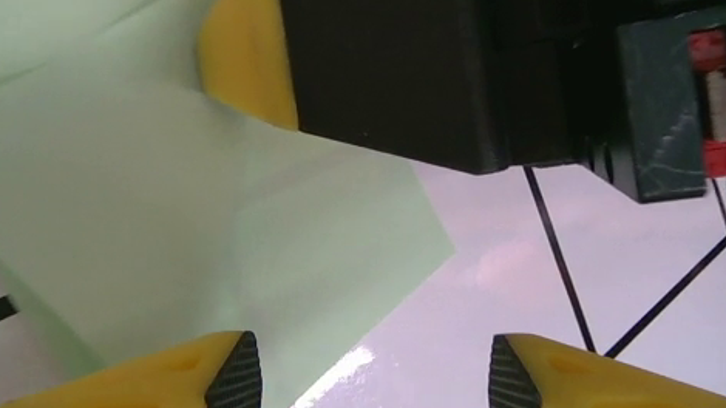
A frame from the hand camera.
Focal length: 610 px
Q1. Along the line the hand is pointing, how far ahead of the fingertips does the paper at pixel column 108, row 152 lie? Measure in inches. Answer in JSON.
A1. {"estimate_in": 1.7}

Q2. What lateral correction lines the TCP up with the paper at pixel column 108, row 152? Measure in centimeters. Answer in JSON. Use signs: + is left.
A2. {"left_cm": 5.5}

